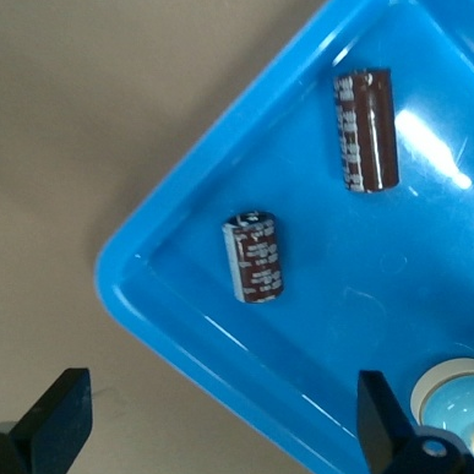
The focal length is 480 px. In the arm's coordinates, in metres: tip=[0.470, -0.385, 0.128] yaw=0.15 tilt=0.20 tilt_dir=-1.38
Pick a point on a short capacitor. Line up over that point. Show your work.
Short capacitor: at (254, 257)
Going straight down, the gripper lands at: (233, 274)
Gap right in the image ≈ 0.012 m
Gap up in the image ≈ 0.010 m
Image right, in the arm's axes = (cos(yaw), sin(yaw)) = (cos(0.15), sin(0.15)) = (0.989, 0.149)
Image up, in the arm's axes = (-sin(yaw), cos(yaw)) = (-0.149, 0.989)
Move = gap right × image right + gap up × image up = 0.012 × (0.989, 0.149) + 0.010 × (-0.149, 0.989) = (0.010, 0.012) m
Target = tip + move = (0.470, -0.385) + (0.010, 0.012) = (0.480, -0.373) m
Distance to move = √(0.010² + 0.012²) = 0.016 m
Lined up before the move (within 0.02 m)? 0.016 < 0.02, so yes
